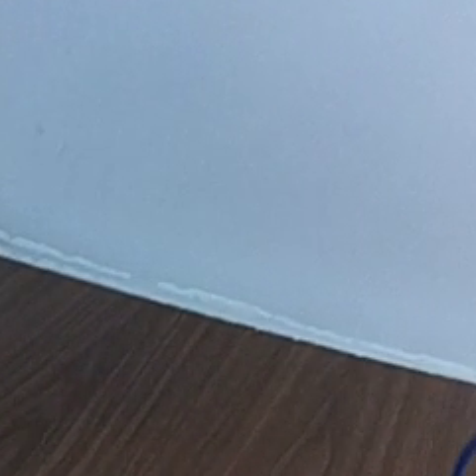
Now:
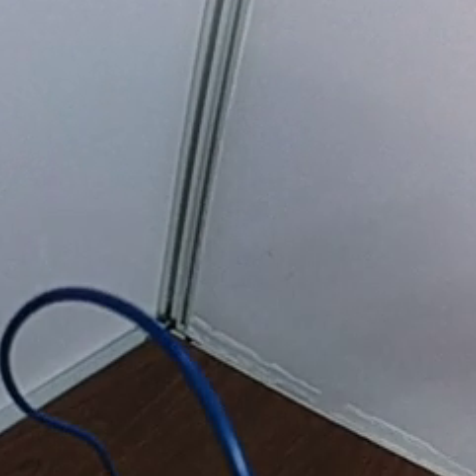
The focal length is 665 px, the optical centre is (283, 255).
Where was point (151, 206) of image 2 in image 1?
out of view
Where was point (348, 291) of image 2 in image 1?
[123, 146]
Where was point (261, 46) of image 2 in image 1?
out of view
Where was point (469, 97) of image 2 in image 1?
out of view
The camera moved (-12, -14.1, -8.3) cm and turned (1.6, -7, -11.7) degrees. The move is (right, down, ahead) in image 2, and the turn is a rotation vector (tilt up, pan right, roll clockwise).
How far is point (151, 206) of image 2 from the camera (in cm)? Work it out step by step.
Match in image 1: out of view, so can't triangulate
Estimated depth ≈ 69.7 cm
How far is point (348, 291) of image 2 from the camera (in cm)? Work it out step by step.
Match in image 1: (123, 146)
Lens distortion: too large to triangulate
Estimated depth ≈ 69.0 cm
